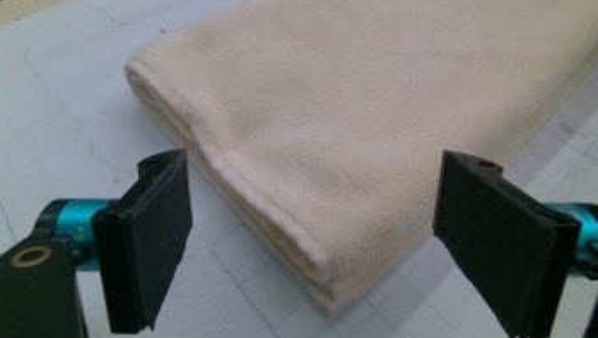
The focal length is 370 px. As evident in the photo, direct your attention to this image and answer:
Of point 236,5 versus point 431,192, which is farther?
point 236,5

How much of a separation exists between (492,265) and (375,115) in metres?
0.12

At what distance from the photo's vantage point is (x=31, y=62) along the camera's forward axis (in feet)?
0.82

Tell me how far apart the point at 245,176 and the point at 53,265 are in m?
0.12

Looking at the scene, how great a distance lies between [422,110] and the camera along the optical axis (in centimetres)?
19.9

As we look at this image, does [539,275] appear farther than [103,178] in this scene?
No

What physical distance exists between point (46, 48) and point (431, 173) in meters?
0.28

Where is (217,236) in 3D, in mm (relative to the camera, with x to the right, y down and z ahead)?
(-40, 33, 182)

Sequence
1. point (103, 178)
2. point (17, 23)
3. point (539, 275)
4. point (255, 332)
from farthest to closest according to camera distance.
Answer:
point (17, 23) → point (103, 178) → point (255, 332) → point (539, 275)

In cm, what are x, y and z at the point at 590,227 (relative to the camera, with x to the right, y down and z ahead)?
(5.8, 1.2, 7.8)

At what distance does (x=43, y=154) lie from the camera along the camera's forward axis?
0.20m

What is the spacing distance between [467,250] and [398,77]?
0.14 m

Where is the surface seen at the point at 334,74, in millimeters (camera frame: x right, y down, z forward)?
(20, -56, 217)

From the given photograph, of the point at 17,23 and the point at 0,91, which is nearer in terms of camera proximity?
the point at 0,91

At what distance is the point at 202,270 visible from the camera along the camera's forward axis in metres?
0.17

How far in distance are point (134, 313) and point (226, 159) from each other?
0.12 meters

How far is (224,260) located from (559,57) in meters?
0.23

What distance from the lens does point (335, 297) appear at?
15.9cm

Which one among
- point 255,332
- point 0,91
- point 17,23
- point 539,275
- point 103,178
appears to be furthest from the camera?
point 17,23

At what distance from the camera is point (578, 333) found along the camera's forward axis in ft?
0.54

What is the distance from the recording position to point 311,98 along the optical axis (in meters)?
0.21

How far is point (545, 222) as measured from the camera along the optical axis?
7.0 cm

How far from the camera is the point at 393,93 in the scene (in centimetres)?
20.8
